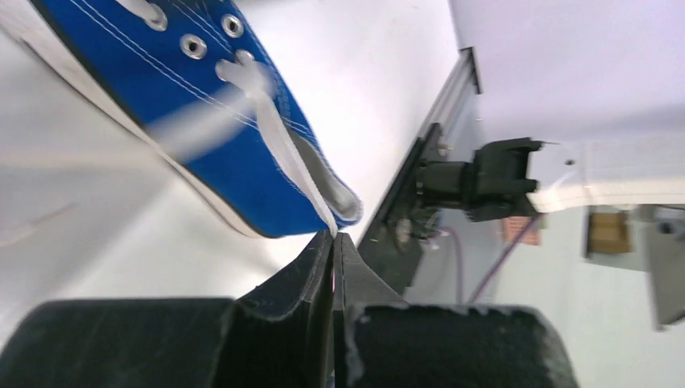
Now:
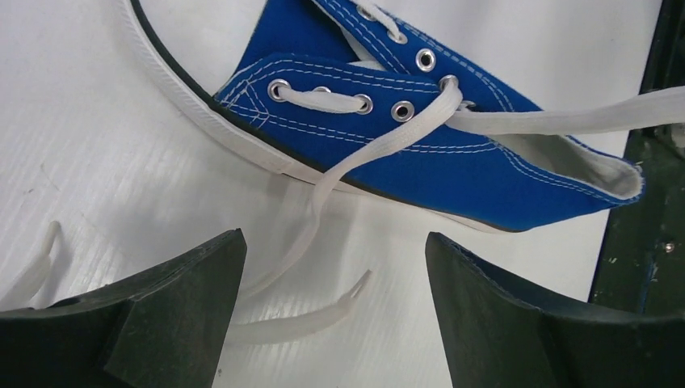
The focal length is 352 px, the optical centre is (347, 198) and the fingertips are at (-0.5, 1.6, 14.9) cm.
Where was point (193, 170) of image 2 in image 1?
out of view
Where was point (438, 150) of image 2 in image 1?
[213, 104]
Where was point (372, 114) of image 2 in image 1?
[162, 33]
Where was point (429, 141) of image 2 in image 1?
[207, 88]
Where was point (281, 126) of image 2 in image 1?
out of view
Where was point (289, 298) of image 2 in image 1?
out of view
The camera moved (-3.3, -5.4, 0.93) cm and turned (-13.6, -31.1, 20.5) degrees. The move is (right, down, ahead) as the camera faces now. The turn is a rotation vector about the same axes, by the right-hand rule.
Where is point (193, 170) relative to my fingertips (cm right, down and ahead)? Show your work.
Same point in image 1: out of view, so can't triangulate
Estimated depth: about 16.3 cm
Right of the camera = (x - centre x) * depth / focal length = (193 - 347) * 16.3 / 352 = -7.1 cm
Down from the camera = (y - centre y) * depth / focal length = (170 - 198) * 16.3 / 352 = -1.3 cm
From the fingertips = (right, down, depth) - fingertips = (-7.1, -1.3, 16.3) - (-0.5, 1.6, 14.9) = (-6.6, -2.9, 1.4) cm
Between the fingers? no
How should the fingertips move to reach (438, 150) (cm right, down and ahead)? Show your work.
Same point in image 1: (213, 104)
Lens distortion: small
With the camera's turn undone = (213, 104) rotated by (13.6, 31.1, -20.5) degrees = (365, 39)
Parallax in y = 39 - 150 = -111 px
Pixels from centre = 39 - 198 = -159 px
Depth = (focal length * move down - pixels from centre * move ahead) / parallax = (352 * (-5.4) - (-159) * 0.93) / (-111) = (-1900.8 - (-147.87)) / (-111) = -1752.93 / (-111) = 15.8 cm
Right of the camera = (x - centre x) * depth / focal length = (438 - 347) * 15.8 / 352 = 4.1 cm
Down from the camera = (y - centre y) * depth / focal length = (150 - 198) * 15.8 / 352 = -2.2 cm
From the fingertips = (right, down, depth) - fingertips = (4.1, -2.2, 15.8) - (-0.5, 1.6, 14.9) = (4.6, -3.8, 0.9) cm
Between the fingers? no
